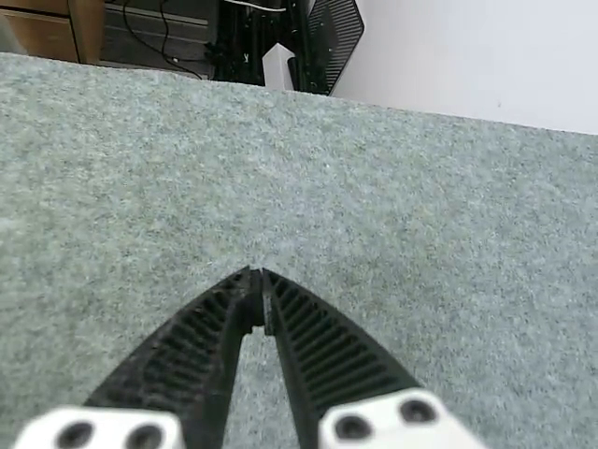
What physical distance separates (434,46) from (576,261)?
1.431 feet

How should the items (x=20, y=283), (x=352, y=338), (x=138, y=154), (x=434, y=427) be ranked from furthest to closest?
(x=138, y=154)
(x=20, y=283)
(x=352, y=338)
(x=434, y=427)

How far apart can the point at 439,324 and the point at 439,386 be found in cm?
3.2

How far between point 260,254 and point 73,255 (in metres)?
0.09

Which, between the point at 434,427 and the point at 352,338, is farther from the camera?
the point at 352,338

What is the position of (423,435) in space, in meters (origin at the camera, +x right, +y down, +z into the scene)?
(0.022, 0.037, 0.073)

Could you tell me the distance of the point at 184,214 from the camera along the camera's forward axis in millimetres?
222

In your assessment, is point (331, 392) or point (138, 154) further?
point (138, 154)

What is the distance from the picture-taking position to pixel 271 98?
273 mm

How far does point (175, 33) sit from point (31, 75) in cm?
101.8

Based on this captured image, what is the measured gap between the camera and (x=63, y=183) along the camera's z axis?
215 mm

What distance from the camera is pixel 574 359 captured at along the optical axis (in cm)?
23.6

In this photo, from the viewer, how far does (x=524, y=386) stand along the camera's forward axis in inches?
8.75

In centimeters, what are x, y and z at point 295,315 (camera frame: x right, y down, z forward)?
(0.0, 2.6, 11.2)

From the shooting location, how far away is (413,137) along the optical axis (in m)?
0.29

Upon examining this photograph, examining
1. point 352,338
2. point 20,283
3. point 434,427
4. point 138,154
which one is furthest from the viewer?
point 138,154

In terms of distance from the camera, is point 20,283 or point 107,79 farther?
point 107,79

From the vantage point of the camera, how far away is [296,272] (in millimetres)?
222

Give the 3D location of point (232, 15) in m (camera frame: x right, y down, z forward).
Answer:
(-0.163, -0.538, 1.125)

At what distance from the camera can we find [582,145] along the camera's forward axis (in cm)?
32.5

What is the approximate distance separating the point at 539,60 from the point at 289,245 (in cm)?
38.5

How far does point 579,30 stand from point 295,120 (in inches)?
12.78

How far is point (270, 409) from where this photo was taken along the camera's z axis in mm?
190
